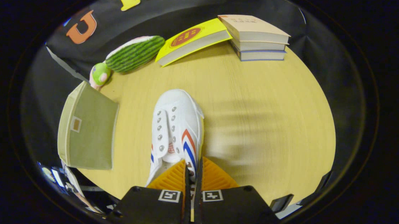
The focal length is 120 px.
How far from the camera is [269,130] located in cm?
21.5

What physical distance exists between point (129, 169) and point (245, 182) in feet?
0.970

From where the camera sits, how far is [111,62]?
32.4 cm

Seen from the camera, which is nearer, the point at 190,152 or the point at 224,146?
the point at 190,152

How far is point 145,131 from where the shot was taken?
0.277 meters

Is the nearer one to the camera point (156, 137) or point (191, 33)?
point (156, 137)

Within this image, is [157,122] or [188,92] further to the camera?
[188,92]

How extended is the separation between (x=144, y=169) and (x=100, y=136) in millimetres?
180

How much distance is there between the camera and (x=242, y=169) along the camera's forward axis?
0.194 metres

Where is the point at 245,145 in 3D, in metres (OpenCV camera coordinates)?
(0.095, 0.079, 0.215)

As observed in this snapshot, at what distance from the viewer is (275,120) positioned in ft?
0.723

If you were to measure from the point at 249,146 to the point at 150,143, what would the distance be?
0.755 ft

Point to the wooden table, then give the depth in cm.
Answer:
(266,126), 22.1 cm

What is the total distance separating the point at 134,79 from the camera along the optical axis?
391 millimetres

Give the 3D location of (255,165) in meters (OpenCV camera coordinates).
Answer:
(0.116, 0.126, 0.190)

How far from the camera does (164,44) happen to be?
0.397 meters

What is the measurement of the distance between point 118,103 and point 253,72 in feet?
1.539

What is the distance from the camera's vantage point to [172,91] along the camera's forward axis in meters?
0.189
